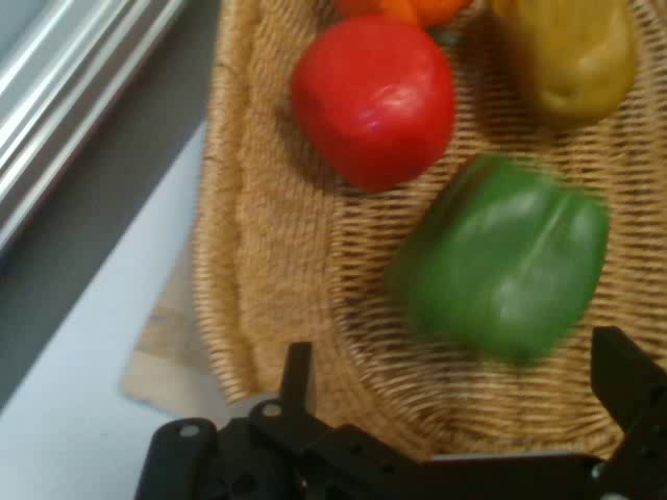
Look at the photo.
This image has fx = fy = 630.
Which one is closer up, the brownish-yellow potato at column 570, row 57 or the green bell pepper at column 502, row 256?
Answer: The green bell pepper
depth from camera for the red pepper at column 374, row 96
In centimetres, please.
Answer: 26.3 centimetres
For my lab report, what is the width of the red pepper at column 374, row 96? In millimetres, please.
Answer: 68 millimetres
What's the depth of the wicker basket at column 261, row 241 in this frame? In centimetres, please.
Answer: 28.7 centimetres
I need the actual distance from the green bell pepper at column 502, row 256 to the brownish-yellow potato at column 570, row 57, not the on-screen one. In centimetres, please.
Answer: 10.5 centimetres
